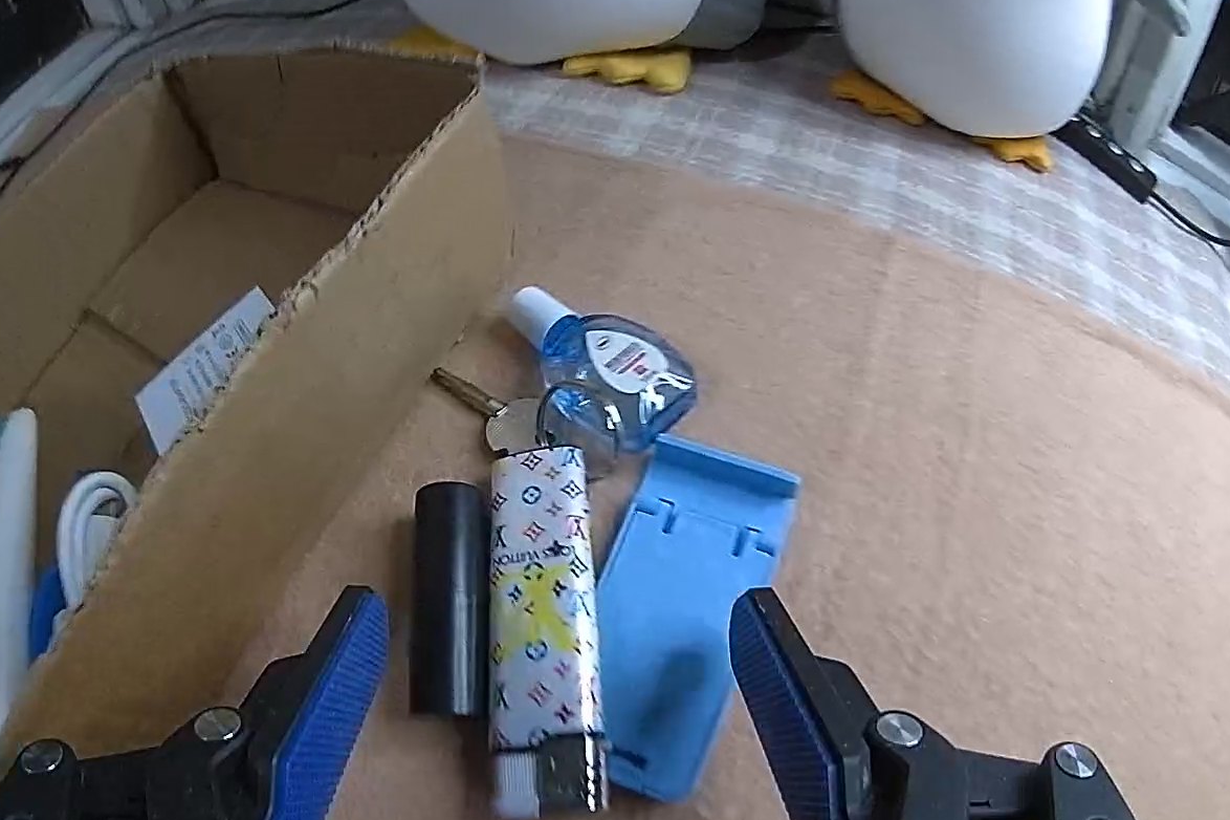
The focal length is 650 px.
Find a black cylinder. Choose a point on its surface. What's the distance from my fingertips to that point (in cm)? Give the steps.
Where the fingertips would meet: at (561, 607), depth ~ 12.9 cm
Black cylinder: at (445, 602), depth ~ 13.1 cm
Forward = object depth - fingertip depth = 13.1 - 12.9 = 0.2 cm
Right of the fingertips ~ -2.4 cm
Down from the fingertips ~ 0.0 cm
Total distance = sqrt(forward**2 + right**2 + down**2) = sqrt(0.2**2 + (-2.4)**2 + 0.0**2) = 2.4 cm
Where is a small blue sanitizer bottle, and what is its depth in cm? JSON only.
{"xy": [615, 361], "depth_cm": 15.3}
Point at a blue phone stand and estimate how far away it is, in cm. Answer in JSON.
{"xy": [688, 613], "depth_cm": 13.4}
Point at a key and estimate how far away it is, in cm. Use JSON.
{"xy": [496, 415], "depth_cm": 16.6}
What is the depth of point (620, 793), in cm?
11.9
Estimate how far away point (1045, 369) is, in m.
0.158
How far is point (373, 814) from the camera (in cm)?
12.0
